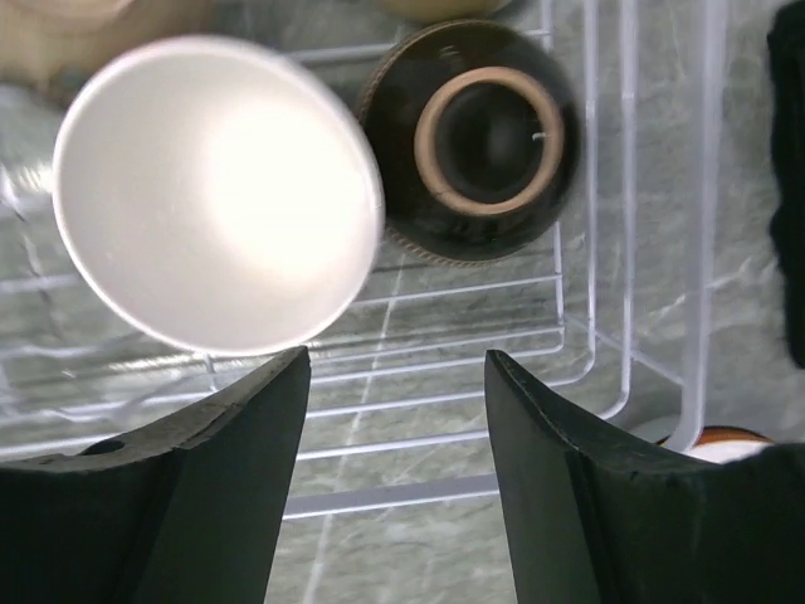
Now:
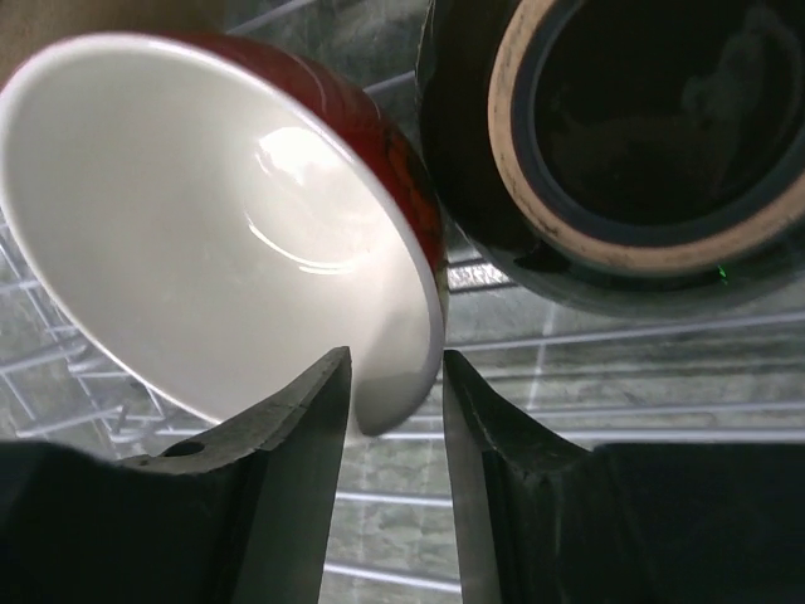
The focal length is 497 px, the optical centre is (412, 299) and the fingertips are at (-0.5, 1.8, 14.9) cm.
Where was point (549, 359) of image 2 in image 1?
[391, 325]
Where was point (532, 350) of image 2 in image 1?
[380, 319]
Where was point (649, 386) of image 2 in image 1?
[452, 342]
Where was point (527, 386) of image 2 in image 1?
[374, 347]
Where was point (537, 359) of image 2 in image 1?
[383, 325]
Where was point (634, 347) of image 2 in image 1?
[444, 315]
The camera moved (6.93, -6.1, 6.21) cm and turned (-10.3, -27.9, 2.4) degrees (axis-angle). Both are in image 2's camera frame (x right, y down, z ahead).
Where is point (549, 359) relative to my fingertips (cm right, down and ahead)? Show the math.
Match in image 1: (391, 325)
Lens distortion: small
Corrected for the turn = (391, 325) rotated by (10.3, 27.9, -2.4) degrees = (650, 227)
Disparity in y = 227 − 359 = -132 px
Pixels from centre = 227 − 299 = -72 px
Depth = (focal length × move down − pixels from centre × move ahead) / disparity = (497 × (-6.1) − (-72) × 6.21) / (-132) = (-3031.7 − (-447.12)) / (-132) = -2584.58 / (-132) = 19.6 cm
Right of the camera = (x − centre x) × depth / focal length = (549 − 412) × 19.6 / 497 = 5.4 cm
Down from the camera = (y − centre y) × depth / focal length = (359 − 299) × 19.6 / 497 = 2.4 cm
From the fingertips = (right, down, depth) − fingertips = (5.4, 2.4, 19.6) − (-0.5, 1.8, 14.9) = (5.9, 0.6, 4.7) cm
Between the fingers? no
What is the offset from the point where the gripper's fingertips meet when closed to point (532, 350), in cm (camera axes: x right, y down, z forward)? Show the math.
Match in image 1: (380, 319)
Lens distortion: small
Corrected for the turn = (380, 319) rotated by (10.3, 27.9, -2.4) degrees = (636, 221)
Disparity in y = 221 − 350 = -129 px
Pixels from centre = 221 − 299 = -78 px
Depth = (focal length × move down − pixels from centre × move ahead) / disparity = (497 × (-6.1) − (-78) × 6.21) / (-129) = (-3031.7 − (-484.38)) / (-129) = -2547.32 / (-129) = 19.7 cm
Right of the camera = (x − centre x) × depth / focal length = (532 − 412) × 19.7 / 497 = 4.8 cm
Down from the camera = (y − centre y) × depth / focal length = (350 − 299) × 19.7 / 497 = 2.0 cm
From the fingertips = (right, down, depth) − fingertips = (4.8, 2.0, 19.7) − (-0.5, 1.8, 14.9) = (5.3, 0.2, 4.8) cm
Between the fingers? no
